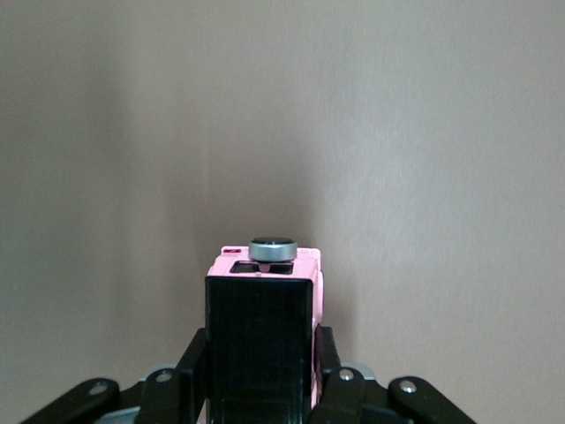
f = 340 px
Find the distance between the round silver knob located at (x=272, y=248) and the black roof located at (x=260, y=340). Use centimetres. Roughly is fine. 4 cm
For this image, determine the depth of the black roof located at (x=260, y=340). Use centimetres. Roughly is fine. 14 cm
Find the distance between the round silver knob located at (x=272, y=248) and the camera. Use centimetres. Roughly is fine. 15 cm
How far away from the viewer does the spot at pixel (x=455, y=152) sit, in centimetres? Roughly is fine. 17 cm
Can you estimate how far the spot at pixel (x=365, y=180) is from the spot at pixel (x=257, y=320), in centimetres? Roughly is fine. 9 cm
I'd like to know the distance between the spot at pixel (x=68, y=245) and the spot at pixel (x=455, y=152). Use centimetres. Roughly is fine. 21 cm
Guess how far the spot at pixel (x=340, y=345) is from the lens. Use centimetres. Roughly is fine. 18 cm
